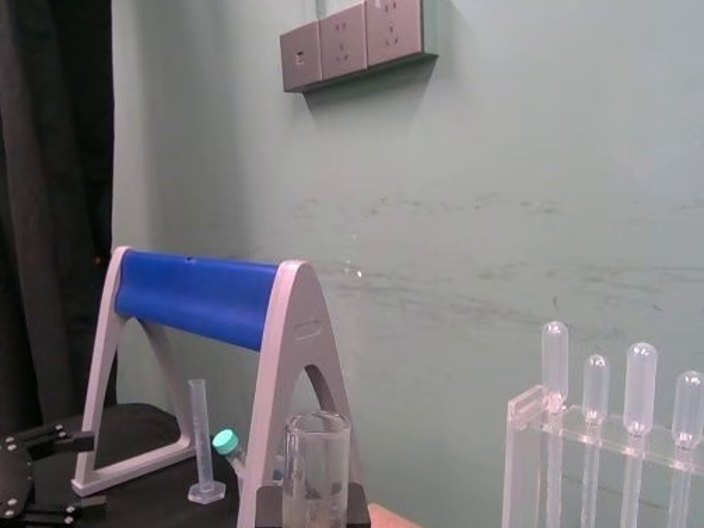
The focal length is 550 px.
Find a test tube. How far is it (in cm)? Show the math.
Position in the image: (207, 489)
Endpoints: (206, 397), (206, 503)
Size in pixels = 503 - 397 = 106 px
Real size ~ 11.6 cm
Depth = focal length * real size / size in pixels = 550 * 11.6 / 106 = 60.2 cm
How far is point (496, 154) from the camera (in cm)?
66.2
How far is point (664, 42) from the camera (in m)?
0.52
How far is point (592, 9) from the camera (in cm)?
55.9
